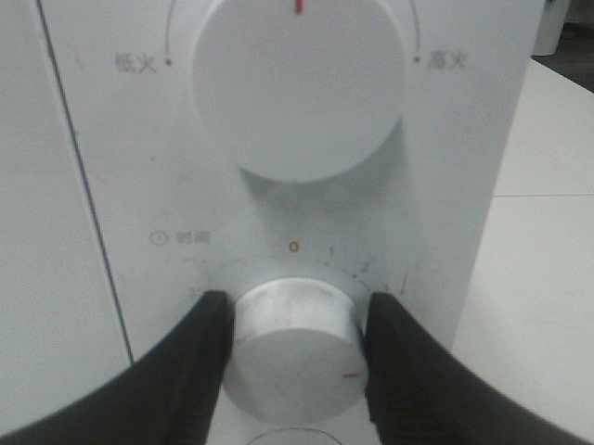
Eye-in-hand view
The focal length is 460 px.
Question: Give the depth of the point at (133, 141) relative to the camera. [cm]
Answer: 10.0

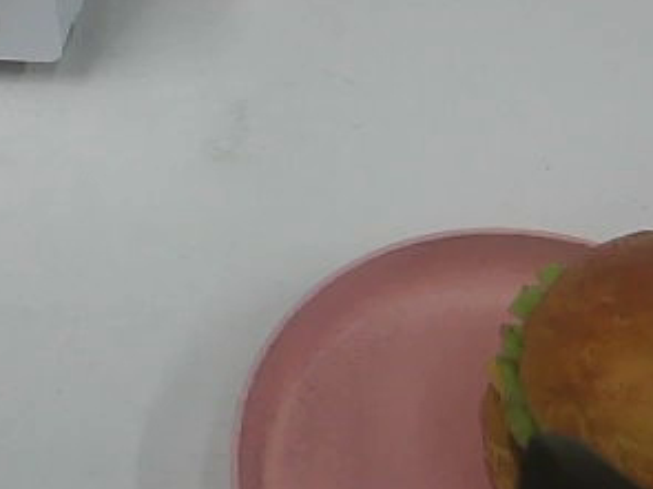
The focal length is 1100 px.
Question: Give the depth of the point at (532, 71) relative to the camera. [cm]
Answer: 55.2

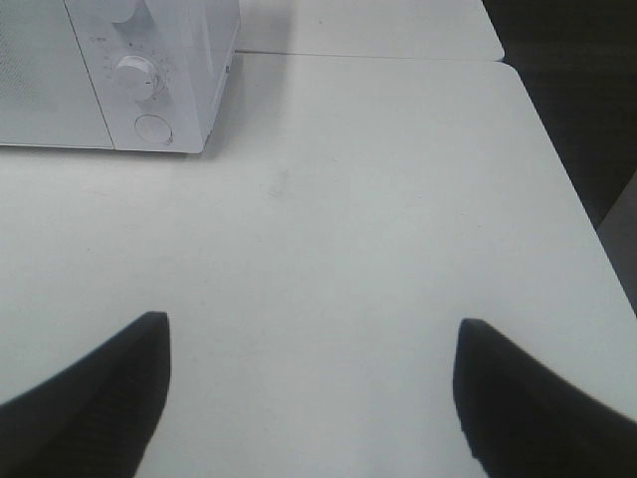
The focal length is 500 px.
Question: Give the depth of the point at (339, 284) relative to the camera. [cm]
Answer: 42.9

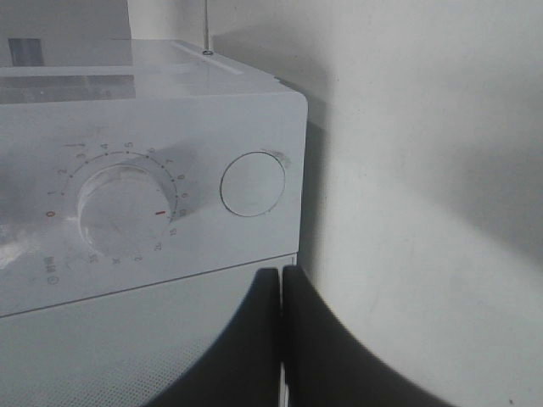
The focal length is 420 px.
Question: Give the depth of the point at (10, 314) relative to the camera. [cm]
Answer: 19.0

